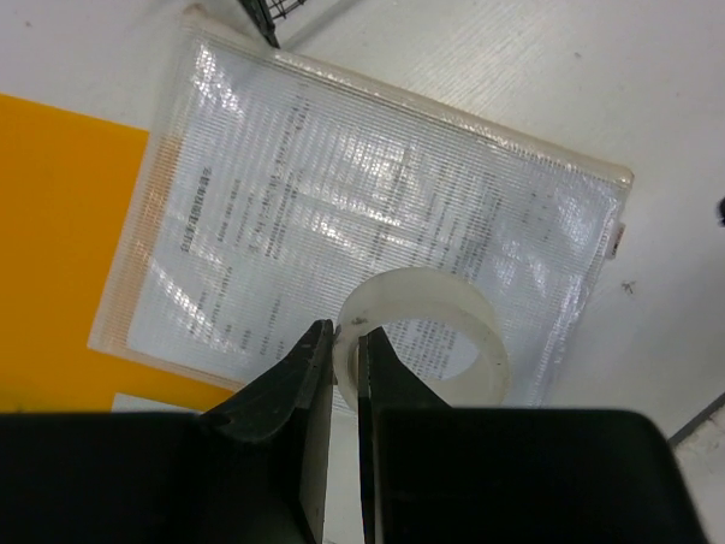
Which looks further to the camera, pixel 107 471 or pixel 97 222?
pixel 97 222

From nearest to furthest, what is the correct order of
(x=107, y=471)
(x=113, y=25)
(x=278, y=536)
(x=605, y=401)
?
1. (x=107, y=471)
2. (x=278, y=536)
3. (x=113, y=25)
4. (x=605, y=401)

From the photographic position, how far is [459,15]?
319mm

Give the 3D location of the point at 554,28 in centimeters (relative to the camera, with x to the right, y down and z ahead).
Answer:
(13.2, -16.7, 32.2)

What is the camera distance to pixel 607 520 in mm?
29

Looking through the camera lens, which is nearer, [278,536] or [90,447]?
[90,447]

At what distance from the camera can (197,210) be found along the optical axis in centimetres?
32.3

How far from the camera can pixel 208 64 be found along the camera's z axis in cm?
31.6

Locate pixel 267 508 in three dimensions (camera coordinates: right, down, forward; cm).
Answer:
(-1.2, 3.0, 6.0)

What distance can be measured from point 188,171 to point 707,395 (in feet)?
1.366

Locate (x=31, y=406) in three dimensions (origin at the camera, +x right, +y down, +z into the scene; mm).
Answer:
(-237, 96, 332)

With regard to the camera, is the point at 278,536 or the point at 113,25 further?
the point at 113,25

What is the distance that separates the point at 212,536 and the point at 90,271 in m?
0.331

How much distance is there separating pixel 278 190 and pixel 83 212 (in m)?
0.135

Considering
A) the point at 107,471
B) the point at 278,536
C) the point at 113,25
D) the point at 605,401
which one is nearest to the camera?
the point at 107,471

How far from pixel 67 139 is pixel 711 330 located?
1.578 feet

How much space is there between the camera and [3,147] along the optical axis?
1.040 feet

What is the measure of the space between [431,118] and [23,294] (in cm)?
30.8

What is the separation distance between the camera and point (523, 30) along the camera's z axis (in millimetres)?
321

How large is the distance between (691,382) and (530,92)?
248 mm

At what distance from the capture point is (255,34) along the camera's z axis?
12.42 inches

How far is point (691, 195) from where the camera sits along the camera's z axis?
0.335 metres

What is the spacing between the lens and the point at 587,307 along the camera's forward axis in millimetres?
341
